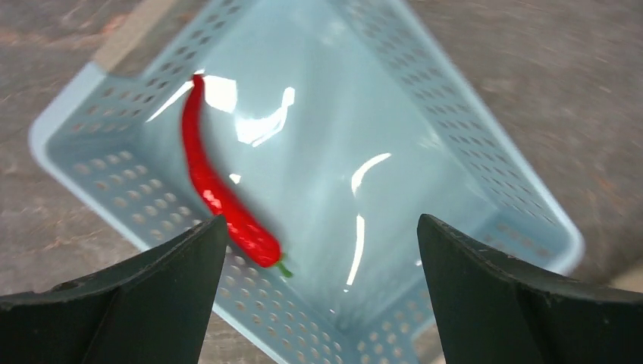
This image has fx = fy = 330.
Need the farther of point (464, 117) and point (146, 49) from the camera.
Point (464, 117).
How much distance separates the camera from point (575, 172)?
0.298 m.
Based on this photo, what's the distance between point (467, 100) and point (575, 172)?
0.183 m.
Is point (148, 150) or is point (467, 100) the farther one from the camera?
Point (148, 150).
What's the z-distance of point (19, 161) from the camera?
0.261 m.
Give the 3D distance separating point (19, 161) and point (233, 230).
0.184 m.
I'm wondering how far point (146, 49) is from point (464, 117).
0.199 m.
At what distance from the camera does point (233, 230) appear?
0.254 m.
